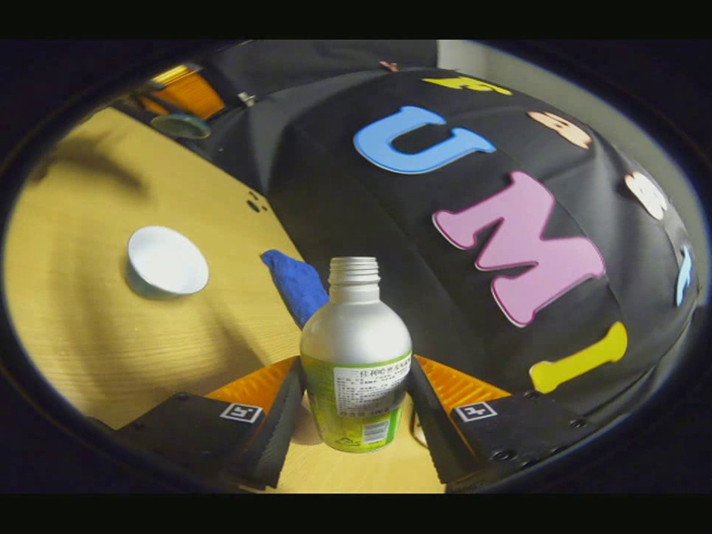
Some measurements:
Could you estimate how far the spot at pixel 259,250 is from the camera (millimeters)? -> 397 millimeters
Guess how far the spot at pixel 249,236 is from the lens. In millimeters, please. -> 391 millimeters
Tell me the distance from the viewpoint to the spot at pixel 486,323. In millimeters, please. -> 432 millimeters
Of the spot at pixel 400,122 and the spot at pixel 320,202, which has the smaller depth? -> the spot at pixel 400,122
